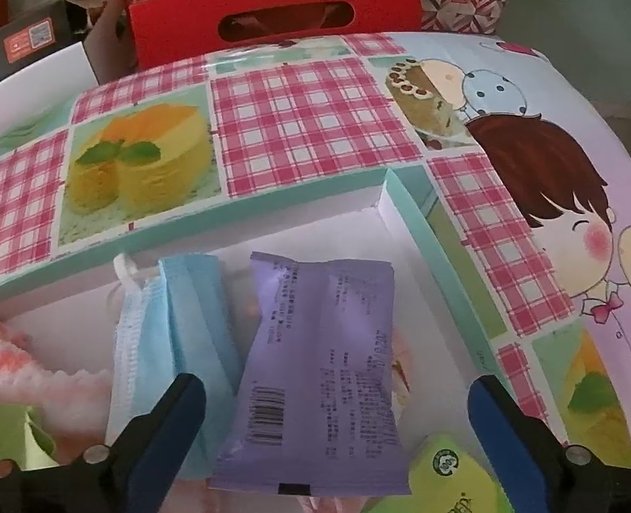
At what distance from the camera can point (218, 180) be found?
20.9 centimetres

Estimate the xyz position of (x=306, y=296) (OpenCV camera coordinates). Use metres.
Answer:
(-0.003, 0.015, 0.136)

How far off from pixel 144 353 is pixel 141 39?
327mm

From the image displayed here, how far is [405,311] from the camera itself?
17.0 centimetres

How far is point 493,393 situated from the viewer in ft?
0.285

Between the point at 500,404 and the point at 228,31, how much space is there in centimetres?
39.2

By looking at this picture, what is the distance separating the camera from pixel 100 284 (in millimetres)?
173

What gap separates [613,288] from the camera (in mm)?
168

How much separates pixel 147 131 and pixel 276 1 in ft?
0.700

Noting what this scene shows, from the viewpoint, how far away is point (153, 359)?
127 mm

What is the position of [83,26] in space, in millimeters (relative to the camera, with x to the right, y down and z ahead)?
(-231, -228, 262)

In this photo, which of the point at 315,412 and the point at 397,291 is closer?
the point at 315,412

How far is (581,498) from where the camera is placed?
47 mm

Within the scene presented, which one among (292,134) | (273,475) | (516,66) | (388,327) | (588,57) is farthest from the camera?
(588,57)

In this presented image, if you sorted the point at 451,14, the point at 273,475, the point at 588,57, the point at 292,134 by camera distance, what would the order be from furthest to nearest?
the point at 588,57 > the point at 451,14 > the point at 292,134 > the point at 273,475

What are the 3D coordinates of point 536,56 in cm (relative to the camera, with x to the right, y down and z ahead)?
(23.1, -21.7, 30.3)

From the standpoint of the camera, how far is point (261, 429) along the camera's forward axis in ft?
0.343

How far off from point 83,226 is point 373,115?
200 millimetres

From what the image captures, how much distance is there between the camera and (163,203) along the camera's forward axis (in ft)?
0.663

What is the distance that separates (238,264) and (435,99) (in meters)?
0.187

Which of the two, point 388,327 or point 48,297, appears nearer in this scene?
point 388,327

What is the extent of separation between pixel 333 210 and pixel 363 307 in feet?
0.233

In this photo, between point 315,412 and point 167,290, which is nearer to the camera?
point 315,412
